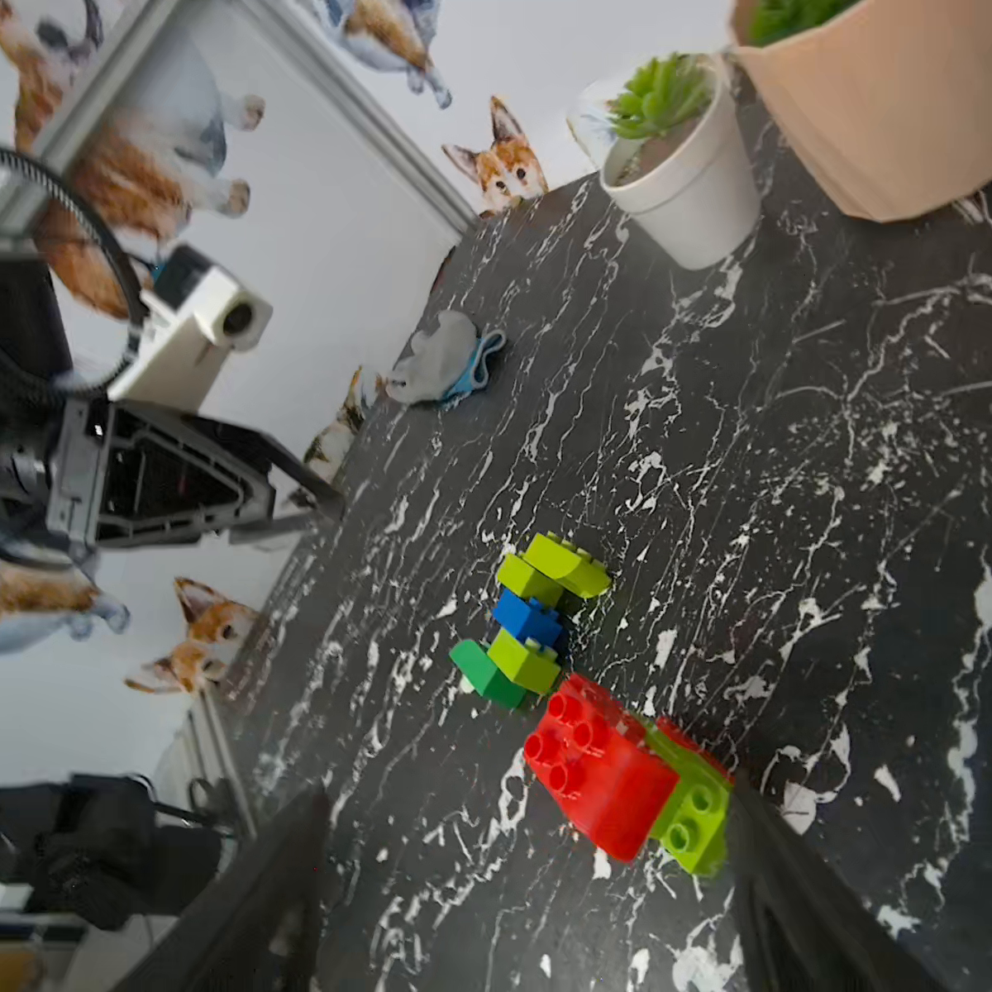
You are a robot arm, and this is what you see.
State the distance between the gripper fingertips and the lime brick @ (689, 817).
(a) 3.6 in
(b) 5.6 in
(b) 5.6 in
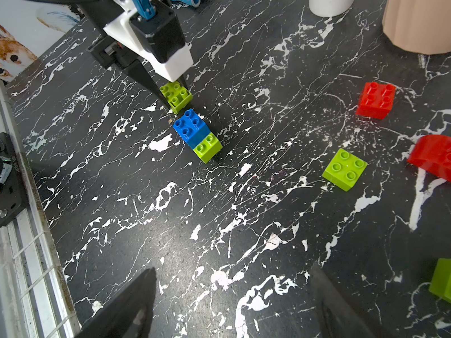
State the distance between the gripper fingertips and the blue brick @ (189, 128).
(a) 6.6 in
(b) 12.0 in
(a) 6.6 in
